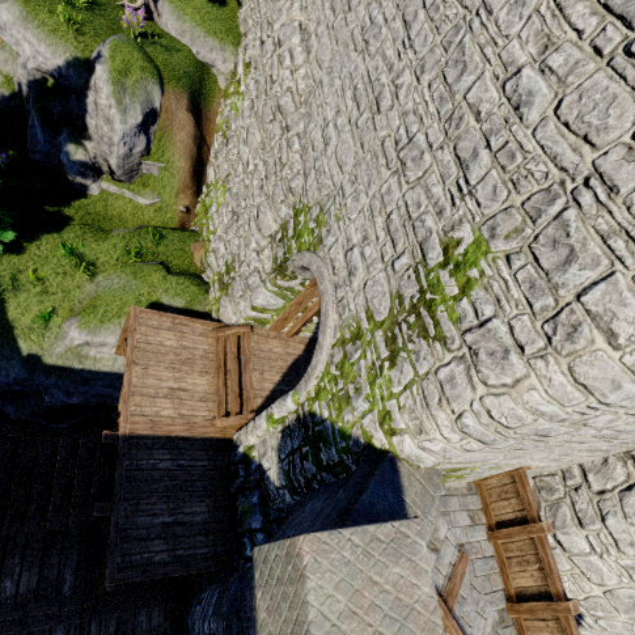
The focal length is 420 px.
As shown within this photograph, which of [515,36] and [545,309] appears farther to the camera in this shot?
[515,36]

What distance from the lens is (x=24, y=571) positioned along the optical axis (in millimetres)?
8455

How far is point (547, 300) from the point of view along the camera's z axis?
4294 millimetres

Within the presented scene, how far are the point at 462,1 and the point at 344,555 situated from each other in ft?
25.3

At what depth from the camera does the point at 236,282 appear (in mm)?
11546

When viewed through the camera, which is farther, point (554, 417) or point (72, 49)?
point (72, 49)

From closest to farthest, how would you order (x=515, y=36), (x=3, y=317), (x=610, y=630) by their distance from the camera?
1. (x=515, y=36)
2. (x=610, y=630)
3. (x=3, y=317)

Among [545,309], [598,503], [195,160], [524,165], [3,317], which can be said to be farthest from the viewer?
[195,160]

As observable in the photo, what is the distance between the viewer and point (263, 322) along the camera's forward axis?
11.4 m

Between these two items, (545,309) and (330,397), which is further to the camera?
(330,397)

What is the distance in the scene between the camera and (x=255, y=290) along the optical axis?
35.3 feet

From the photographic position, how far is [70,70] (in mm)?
11391

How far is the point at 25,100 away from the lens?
477 inches

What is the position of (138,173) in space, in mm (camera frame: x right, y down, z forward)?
(-5089, -4041, 12790)

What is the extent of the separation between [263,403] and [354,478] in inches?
195

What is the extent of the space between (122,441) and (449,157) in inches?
320

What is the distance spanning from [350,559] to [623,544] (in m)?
6.29

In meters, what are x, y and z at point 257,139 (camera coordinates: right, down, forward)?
(-1.60, -4.78, 12.07)

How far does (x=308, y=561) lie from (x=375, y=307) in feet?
13.0

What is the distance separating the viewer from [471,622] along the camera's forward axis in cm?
630

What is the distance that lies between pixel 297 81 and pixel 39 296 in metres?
8.59

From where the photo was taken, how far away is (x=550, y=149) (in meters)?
4.68

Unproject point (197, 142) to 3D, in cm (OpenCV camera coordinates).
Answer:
(-351, -510, 1317)
